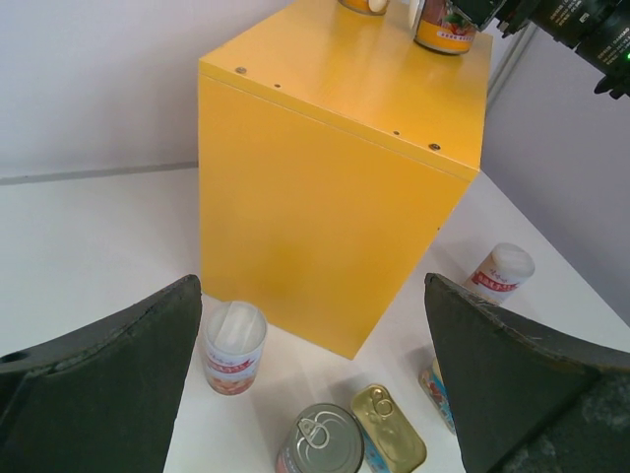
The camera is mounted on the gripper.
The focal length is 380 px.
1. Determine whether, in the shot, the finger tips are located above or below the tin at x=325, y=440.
above
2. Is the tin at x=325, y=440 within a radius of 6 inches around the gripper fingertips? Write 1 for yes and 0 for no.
0
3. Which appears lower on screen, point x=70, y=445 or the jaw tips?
point x=70, y=445
